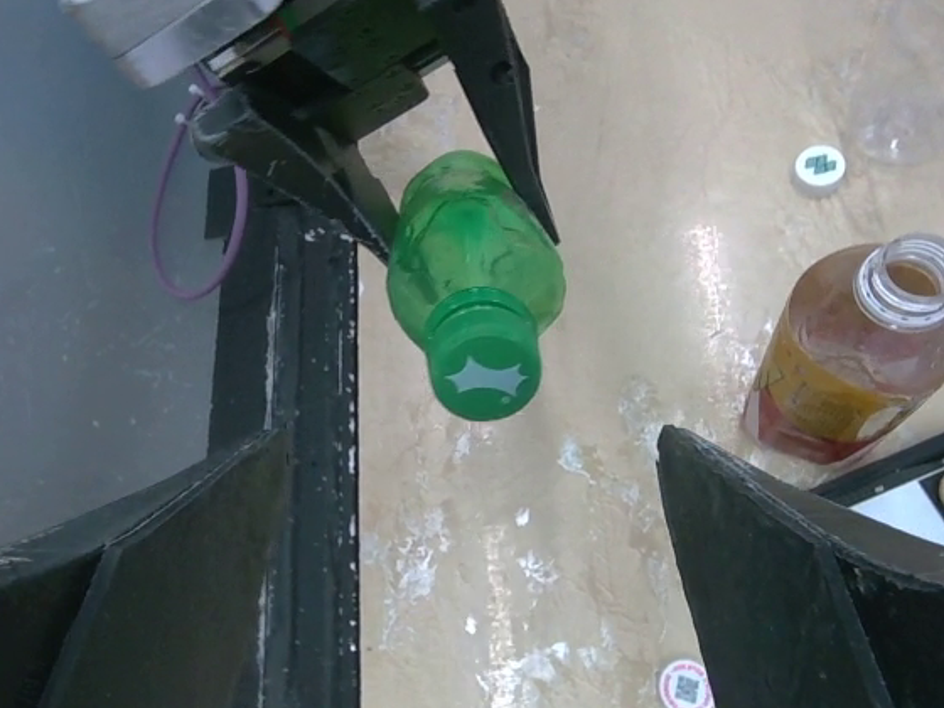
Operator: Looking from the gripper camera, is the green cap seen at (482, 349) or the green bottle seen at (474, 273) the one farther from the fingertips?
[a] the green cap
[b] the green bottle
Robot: b
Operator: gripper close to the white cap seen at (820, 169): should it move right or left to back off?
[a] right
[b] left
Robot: b
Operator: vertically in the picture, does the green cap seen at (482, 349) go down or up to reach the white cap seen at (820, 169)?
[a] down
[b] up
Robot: b
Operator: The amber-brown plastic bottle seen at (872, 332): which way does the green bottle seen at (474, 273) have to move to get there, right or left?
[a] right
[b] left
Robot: a
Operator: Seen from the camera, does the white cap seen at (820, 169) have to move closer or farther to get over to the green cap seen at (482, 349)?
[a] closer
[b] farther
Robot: a
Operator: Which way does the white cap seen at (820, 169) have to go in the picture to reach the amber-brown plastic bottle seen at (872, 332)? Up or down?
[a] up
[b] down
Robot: b
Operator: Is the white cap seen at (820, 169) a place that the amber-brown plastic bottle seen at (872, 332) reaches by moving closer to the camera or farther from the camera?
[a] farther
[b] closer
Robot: a
